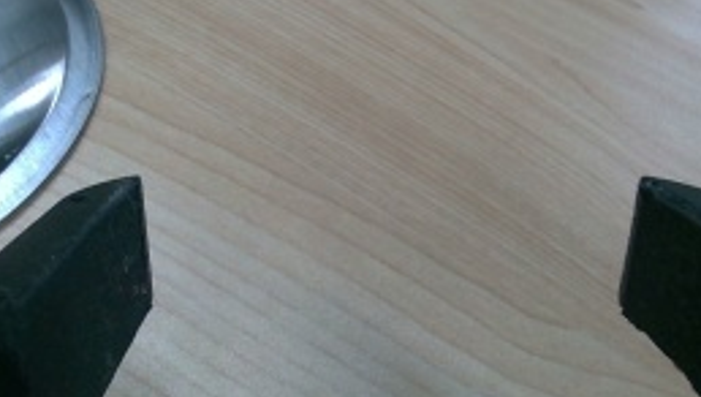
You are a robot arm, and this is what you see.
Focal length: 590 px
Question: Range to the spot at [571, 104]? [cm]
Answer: 19.9cm

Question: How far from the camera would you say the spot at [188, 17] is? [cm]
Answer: 18.0cm

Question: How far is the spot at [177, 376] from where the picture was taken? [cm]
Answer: 12.9cm

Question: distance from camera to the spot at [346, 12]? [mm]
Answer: 198mm

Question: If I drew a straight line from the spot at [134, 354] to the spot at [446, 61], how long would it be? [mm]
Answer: 131mm

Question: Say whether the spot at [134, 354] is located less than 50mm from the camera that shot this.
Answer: no

